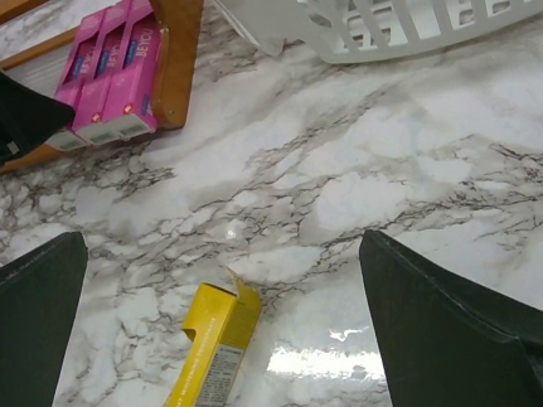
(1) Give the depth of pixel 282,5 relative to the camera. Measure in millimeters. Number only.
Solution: 328
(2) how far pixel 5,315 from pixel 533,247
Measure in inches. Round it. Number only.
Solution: 11
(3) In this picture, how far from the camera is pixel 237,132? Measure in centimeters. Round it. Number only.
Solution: 42
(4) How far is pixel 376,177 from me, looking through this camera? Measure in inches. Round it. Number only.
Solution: 14
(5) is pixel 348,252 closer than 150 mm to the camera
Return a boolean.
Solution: false
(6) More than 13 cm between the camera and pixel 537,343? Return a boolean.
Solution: false
